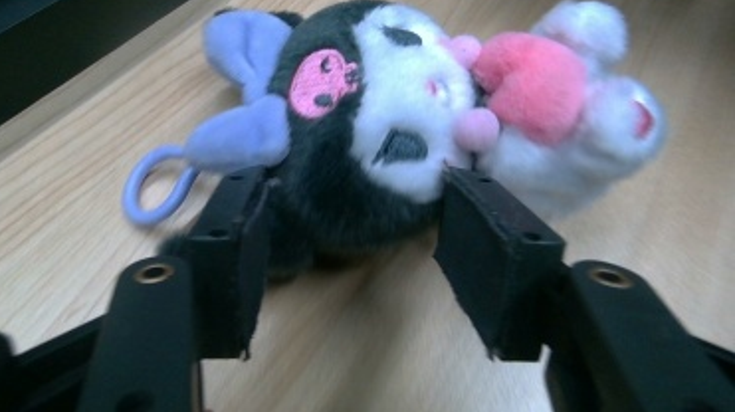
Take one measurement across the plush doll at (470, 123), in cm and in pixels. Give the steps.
Physical span ~ 14.2 cm
Endpoints: (150, 153), (655, 107)
Span in pixels = sqrt((655 - 150)**2 + (153 - 107)**2) = 507 px
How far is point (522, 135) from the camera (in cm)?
9.5
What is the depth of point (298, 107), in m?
0.094
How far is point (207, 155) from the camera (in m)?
0.098
